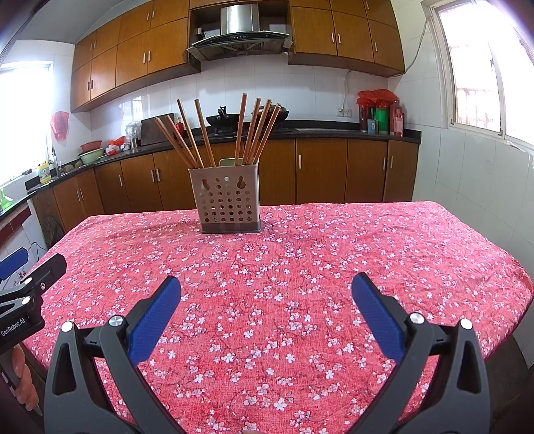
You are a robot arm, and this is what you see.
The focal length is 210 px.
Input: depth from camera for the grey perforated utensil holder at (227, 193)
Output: 39.1 centimeters
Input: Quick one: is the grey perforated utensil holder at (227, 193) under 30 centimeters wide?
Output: yes
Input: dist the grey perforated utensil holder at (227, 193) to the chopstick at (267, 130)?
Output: 14.3 centimeters
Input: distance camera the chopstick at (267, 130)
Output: 32.6 centimeters
